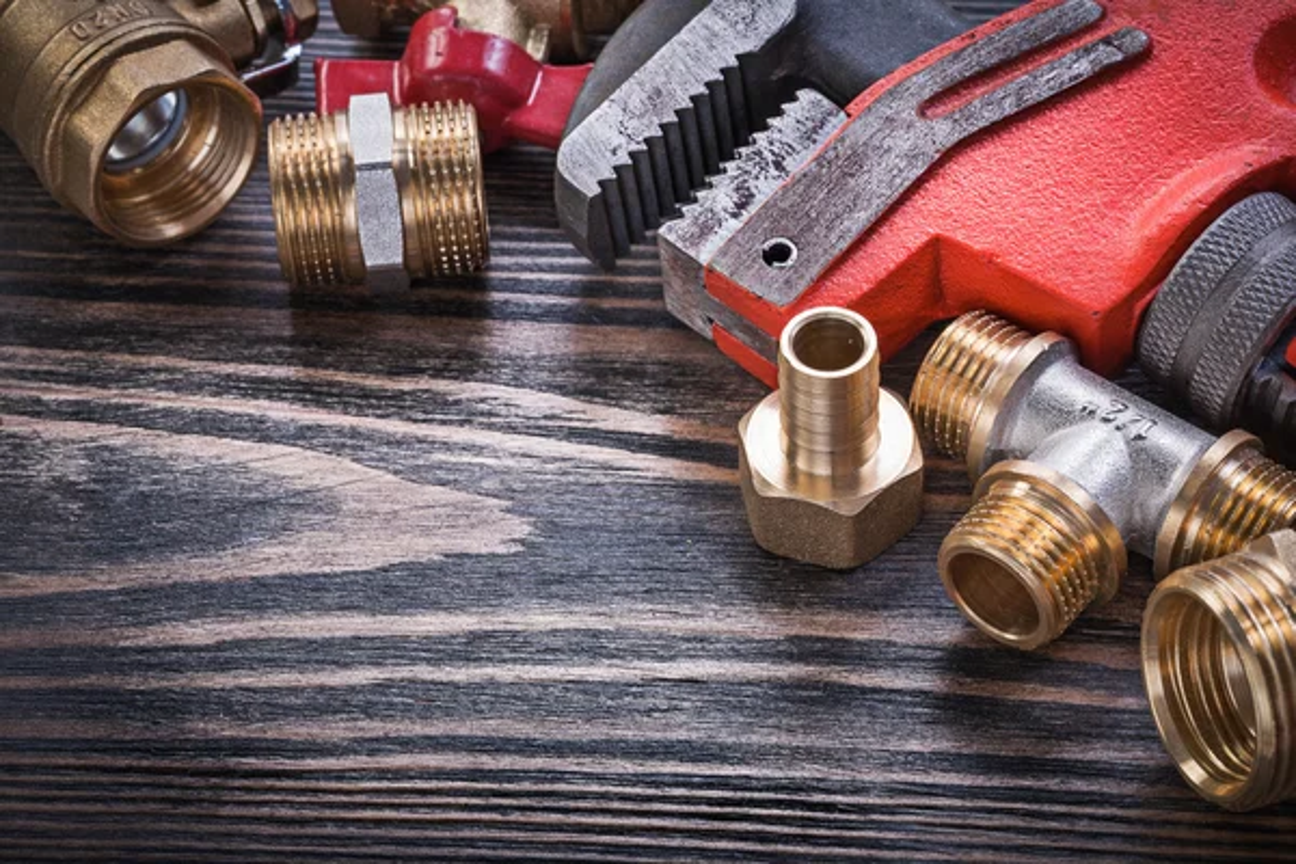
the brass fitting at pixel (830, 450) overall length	3.6 centimetres
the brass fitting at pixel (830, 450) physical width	2.5 centimetres
